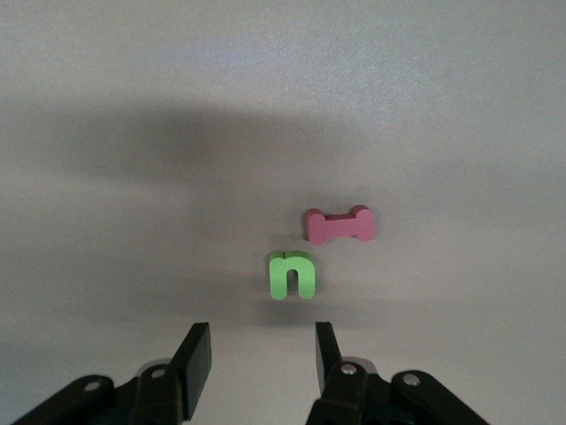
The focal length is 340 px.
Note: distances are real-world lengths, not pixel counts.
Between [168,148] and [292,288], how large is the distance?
0.094m

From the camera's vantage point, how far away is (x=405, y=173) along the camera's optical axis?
165 mm

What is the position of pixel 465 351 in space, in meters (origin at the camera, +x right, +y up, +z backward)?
(0.104, -0.079, -0.195)

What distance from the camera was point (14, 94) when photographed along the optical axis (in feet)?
0.496

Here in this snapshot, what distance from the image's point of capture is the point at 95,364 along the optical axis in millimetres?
194

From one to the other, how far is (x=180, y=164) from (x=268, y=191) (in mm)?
43

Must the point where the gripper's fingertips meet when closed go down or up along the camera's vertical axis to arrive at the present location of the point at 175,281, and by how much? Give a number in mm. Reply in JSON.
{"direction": "up", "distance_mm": 24}

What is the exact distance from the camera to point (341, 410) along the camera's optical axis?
0.088 meters

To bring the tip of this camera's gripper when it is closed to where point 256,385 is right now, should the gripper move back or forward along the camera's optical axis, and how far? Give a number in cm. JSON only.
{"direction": "forward", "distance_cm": 3.6}

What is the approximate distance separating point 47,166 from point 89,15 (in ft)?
0.232

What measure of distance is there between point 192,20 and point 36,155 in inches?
3.77

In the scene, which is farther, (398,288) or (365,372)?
(398,288)

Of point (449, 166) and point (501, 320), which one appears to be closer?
point (449, 166)

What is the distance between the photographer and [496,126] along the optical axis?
0.521 feet

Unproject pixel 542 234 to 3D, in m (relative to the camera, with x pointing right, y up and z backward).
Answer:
(0.133, -0.010, -0.175)

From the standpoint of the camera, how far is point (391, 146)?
161 mm

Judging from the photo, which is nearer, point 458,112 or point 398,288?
point 458,112

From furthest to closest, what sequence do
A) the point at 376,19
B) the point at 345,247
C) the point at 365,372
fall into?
the point at 345,247
the point at 376,19
the point at 365,372

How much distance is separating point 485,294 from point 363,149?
10.6 centimetres

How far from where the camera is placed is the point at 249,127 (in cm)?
15.7

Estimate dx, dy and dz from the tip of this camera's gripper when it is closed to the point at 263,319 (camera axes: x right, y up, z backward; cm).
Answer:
(-0.1, 0.2, -2.3)

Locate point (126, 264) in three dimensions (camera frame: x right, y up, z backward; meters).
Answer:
(-0.082, -0.026, -0.176)

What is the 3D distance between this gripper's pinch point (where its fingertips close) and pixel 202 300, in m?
0.041

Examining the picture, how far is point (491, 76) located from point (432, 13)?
39 millimetres

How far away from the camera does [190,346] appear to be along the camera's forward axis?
0.133m

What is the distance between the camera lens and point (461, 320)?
0.621 ft

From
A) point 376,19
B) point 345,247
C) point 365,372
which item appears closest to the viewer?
point 365,372
